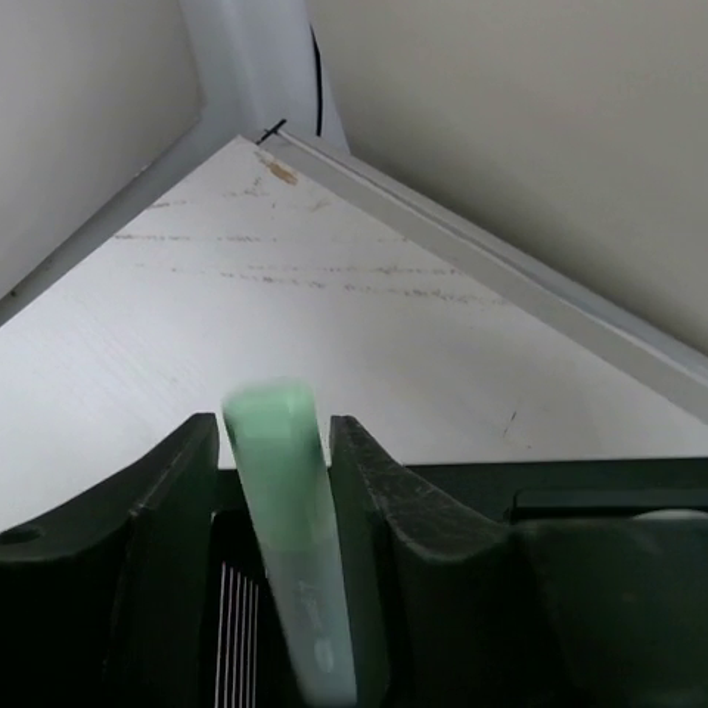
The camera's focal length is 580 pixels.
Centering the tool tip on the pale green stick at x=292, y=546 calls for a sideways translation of 0.005 m right.
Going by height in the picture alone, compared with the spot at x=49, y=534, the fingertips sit higher.
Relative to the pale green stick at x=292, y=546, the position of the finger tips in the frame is higher.
